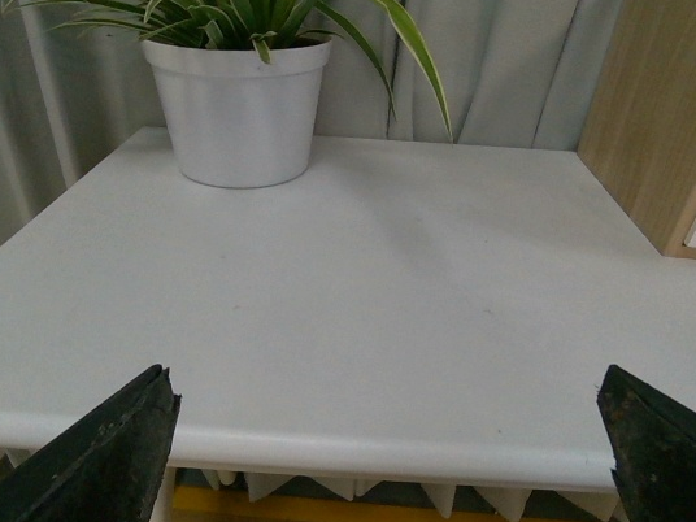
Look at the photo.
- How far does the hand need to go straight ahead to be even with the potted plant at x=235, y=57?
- 390 millimeters.
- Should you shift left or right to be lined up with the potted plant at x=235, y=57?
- Left.
